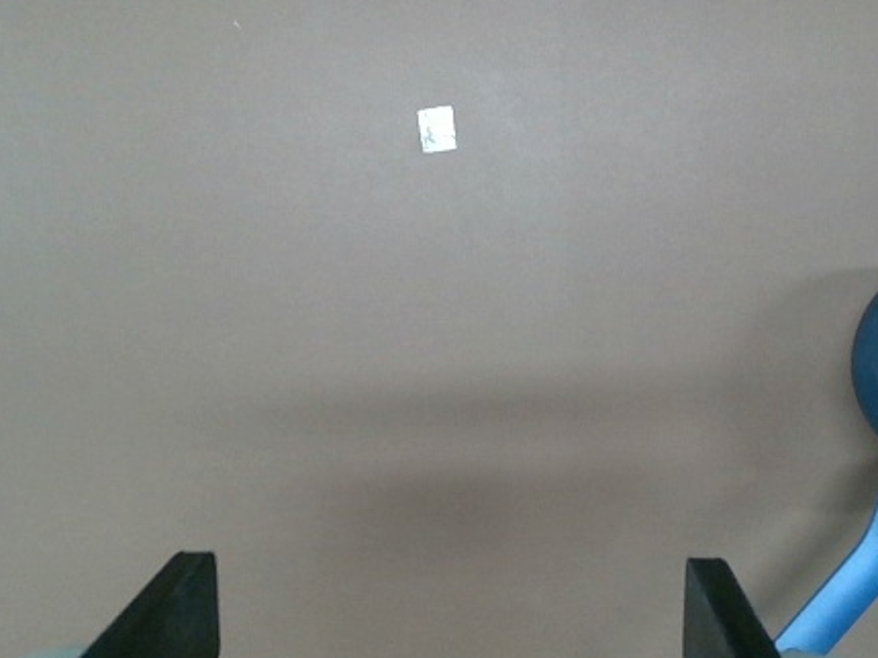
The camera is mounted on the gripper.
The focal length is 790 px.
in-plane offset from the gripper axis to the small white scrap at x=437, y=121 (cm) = left by 4, up by 13
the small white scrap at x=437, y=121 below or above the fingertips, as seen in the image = above
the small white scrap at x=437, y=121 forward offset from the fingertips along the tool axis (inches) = 16
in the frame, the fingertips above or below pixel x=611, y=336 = below
